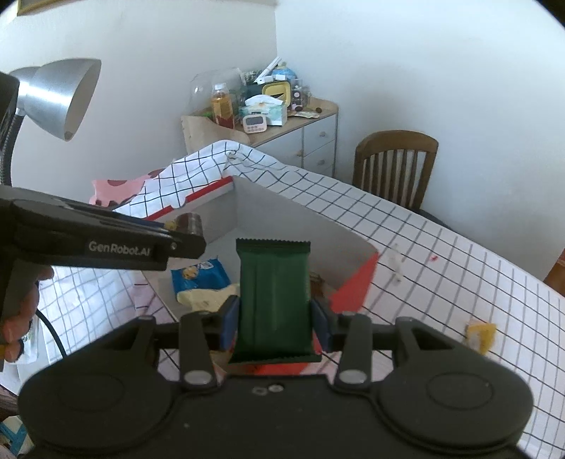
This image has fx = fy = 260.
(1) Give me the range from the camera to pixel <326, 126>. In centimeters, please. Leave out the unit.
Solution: 106.8
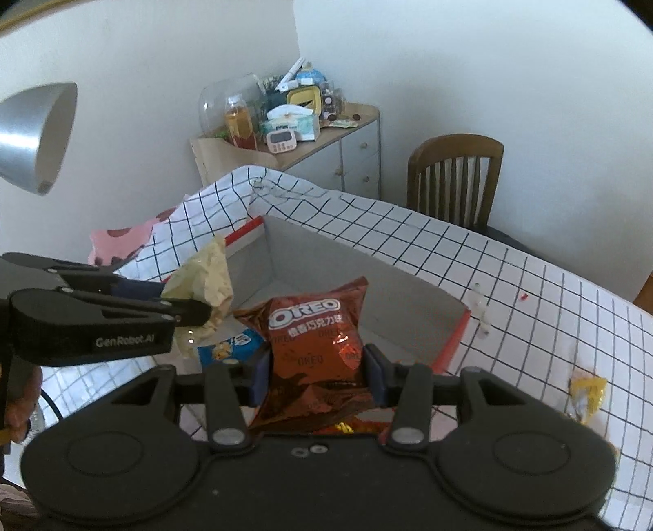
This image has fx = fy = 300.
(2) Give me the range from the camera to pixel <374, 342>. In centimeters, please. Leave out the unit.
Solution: 35.3
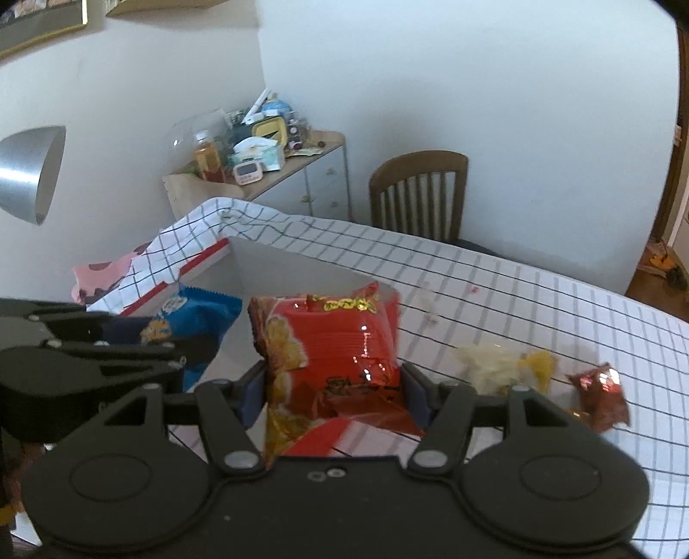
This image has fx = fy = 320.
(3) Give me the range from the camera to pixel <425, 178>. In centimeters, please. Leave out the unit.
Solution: 104.4
